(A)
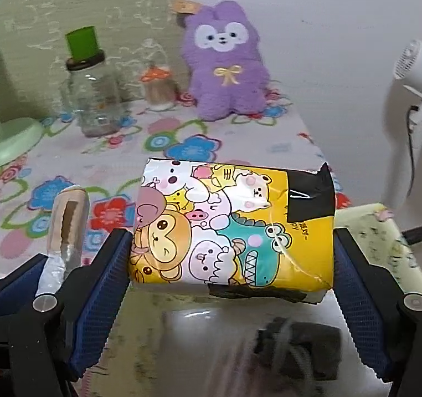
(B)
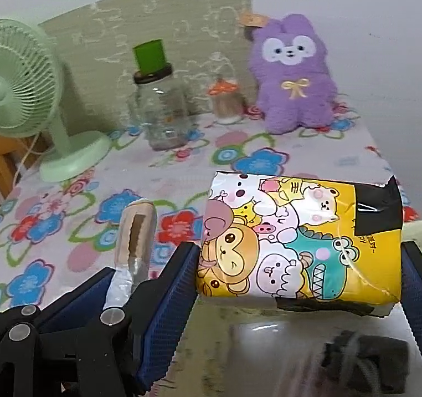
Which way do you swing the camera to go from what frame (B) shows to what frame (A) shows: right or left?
right
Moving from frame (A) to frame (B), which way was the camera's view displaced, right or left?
left
